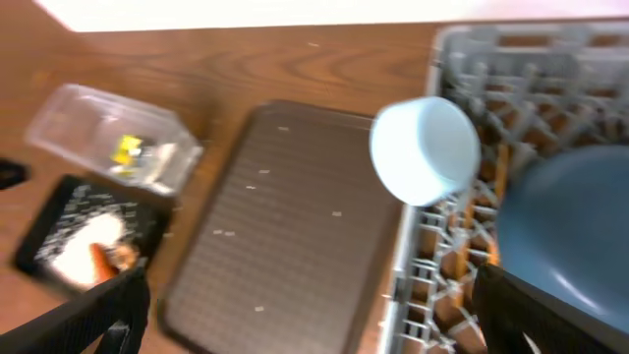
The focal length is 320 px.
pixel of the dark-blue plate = x=569, y=226
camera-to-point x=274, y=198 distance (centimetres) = 50.3
